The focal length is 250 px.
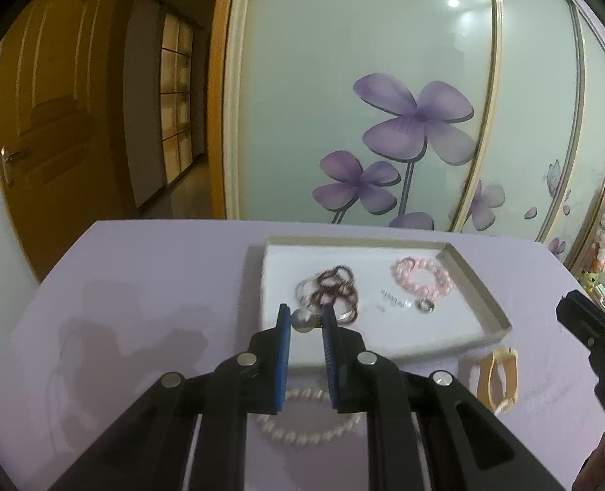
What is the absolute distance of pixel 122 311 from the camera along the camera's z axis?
22.7cm

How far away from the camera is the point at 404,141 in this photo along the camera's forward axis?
657 millimetres

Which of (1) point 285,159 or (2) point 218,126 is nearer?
(2) point 218,126

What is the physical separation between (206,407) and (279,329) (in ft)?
0.159

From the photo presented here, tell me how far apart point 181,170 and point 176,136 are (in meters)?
0.467

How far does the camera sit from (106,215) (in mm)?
1192

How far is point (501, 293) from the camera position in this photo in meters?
0.303

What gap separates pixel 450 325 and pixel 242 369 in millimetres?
274

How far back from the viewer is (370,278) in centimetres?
31.4

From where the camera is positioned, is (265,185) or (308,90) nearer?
(308,90)

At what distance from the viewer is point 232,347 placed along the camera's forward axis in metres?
0.217

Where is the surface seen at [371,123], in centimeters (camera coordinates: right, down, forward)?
(19.6, -35.0, 62.8)

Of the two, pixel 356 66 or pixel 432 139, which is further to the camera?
pixel 432 139

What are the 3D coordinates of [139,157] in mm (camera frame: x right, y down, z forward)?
(-1379, -750, 1668)

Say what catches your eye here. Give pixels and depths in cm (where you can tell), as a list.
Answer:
- pink bead bracelet (423, 274)
- grey pearl earring (303, 320): 12.0 cm
- wooden door (53, 121)
- small ring (425, 307)
- white tray (475, 285): 29.2 cm
- white pearl bracelet (307, 432)

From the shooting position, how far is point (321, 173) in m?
0.711

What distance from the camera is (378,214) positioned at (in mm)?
800

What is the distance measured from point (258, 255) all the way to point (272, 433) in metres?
0.232
